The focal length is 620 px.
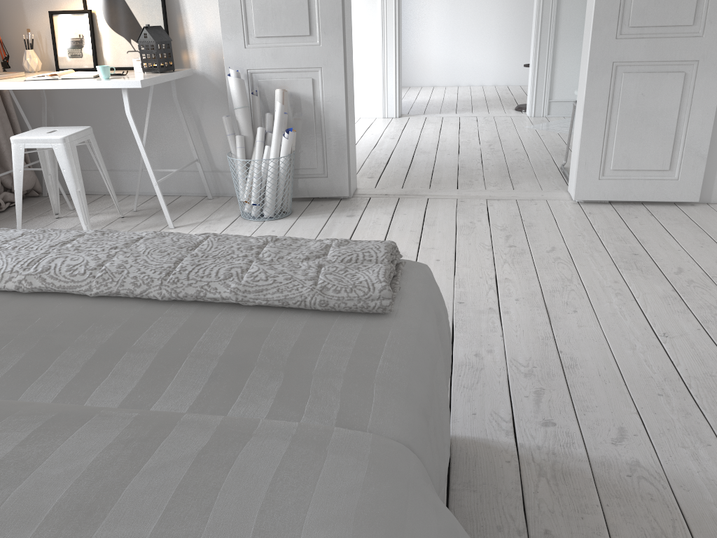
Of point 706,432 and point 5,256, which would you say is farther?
point 706,432

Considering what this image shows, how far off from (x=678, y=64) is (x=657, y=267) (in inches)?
48.3

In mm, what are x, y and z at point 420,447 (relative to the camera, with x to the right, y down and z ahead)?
(87, 252, 868)

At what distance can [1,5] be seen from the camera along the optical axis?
12.1ft

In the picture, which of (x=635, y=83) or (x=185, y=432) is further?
(x=635, y=83)

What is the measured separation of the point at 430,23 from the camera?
874 centimetres

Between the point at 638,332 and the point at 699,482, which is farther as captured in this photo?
the point at 638,332

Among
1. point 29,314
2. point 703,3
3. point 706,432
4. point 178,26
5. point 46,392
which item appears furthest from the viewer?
point 178,26

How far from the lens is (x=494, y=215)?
3.41m

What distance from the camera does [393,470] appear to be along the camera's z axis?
0.78 meters

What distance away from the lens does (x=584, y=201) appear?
11.7ft

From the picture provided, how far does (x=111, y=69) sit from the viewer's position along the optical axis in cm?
363

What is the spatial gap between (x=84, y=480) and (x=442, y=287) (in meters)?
1.98

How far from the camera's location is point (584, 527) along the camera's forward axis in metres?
1.36

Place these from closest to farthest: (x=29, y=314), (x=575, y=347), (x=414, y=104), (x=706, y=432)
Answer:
(x=29, y=314), (x=706, y=432), (x=575, y=347), (x=414, y=104)

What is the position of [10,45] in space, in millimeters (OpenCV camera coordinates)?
(-2112, -1346, 3772)

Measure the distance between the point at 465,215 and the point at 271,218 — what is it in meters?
1.08

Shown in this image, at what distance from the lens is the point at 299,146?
363 centimetres

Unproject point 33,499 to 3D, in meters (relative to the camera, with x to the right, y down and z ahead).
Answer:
(-0.34, 0.24, 0.65)

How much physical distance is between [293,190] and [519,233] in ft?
4.52

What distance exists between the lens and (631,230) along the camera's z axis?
312cm

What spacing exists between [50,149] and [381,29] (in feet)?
13.0

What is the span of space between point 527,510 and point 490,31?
8.33 m
